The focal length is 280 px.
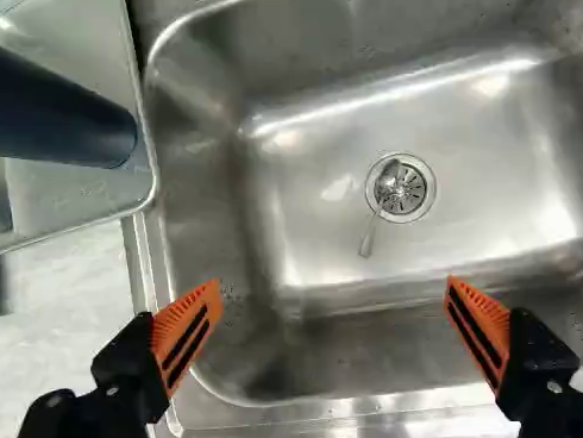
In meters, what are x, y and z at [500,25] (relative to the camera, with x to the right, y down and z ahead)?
(0.278, -0.260, 0.343)

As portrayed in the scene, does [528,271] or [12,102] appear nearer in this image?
[12,102]

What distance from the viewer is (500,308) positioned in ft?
0.416

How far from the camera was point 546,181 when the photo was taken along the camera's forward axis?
36.2 centimetres

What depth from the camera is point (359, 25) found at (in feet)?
1.116

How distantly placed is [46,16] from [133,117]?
0.188m

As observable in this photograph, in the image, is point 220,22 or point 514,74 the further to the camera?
point 514,74

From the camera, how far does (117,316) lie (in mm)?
311

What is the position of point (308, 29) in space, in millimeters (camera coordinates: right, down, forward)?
(21, -227, 340)

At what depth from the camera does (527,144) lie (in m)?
0.373

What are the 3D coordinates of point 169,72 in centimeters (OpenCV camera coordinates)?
(-13.6, -16.6, 34.2)

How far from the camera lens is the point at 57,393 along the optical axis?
0.378 feet

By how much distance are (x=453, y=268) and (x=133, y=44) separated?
49.3cm

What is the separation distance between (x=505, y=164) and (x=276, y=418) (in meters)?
0.435

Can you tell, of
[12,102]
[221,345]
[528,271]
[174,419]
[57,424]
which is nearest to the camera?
[57,424]

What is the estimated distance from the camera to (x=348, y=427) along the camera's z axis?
0.222 metres

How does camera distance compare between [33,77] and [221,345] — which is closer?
[33,77]

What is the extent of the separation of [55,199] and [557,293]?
24.16 inches

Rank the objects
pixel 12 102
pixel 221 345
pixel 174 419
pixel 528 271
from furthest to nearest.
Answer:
pixel 528 271 → pixel 221 345 → pixel 174 419 → pixel 12 102

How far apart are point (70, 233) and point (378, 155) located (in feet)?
1.331

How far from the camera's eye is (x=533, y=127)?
0.368m

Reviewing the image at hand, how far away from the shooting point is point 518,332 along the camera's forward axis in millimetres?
108

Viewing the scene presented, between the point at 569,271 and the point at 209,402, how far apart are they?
1.520 ft
